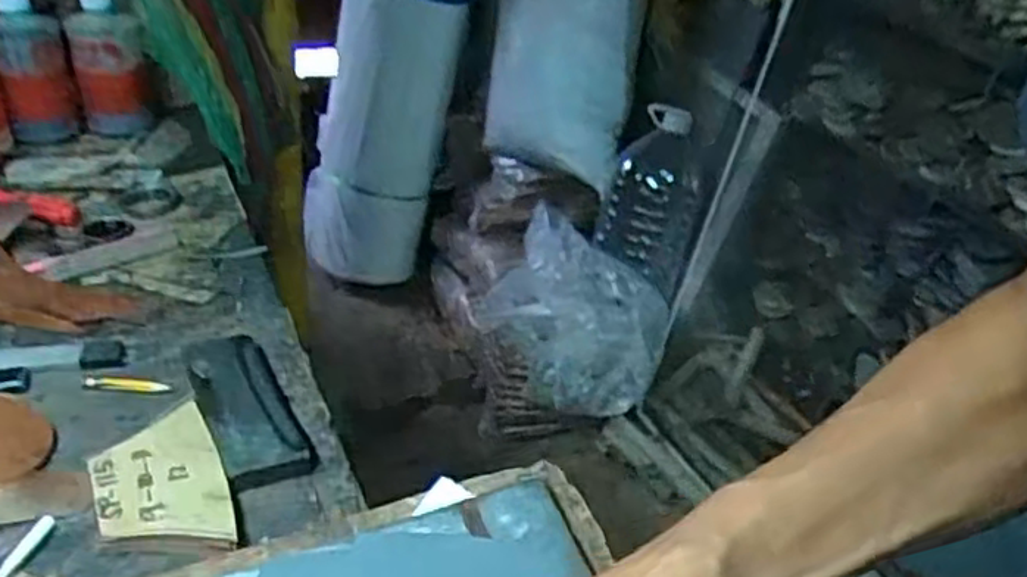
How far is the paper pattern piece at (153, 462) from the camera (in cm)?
54.7
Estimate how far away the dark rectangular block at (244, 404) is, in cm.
60.7
